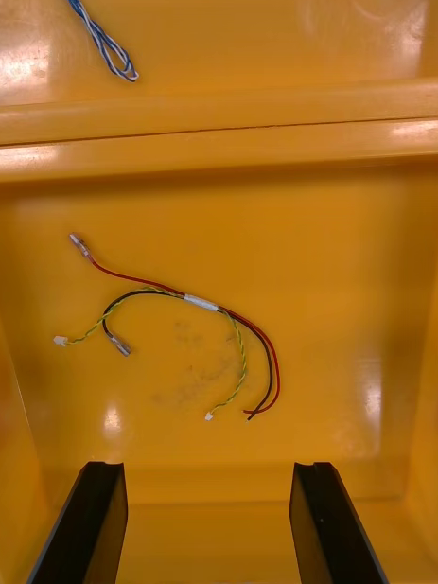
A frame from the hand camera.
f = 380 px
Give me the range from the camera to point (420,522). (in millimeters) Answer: 287 mm
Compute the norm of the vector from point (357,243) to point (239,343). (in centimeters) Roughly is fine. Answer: 10 cm
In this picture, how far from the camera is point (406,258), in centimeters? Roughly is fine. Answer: 25 cm
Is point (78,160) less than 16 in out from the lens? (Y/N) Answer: Y
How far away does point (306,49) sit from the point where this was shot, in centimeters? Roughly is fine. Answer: 21 cm
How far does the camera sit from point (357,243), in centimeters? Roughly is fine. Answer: 24 cm
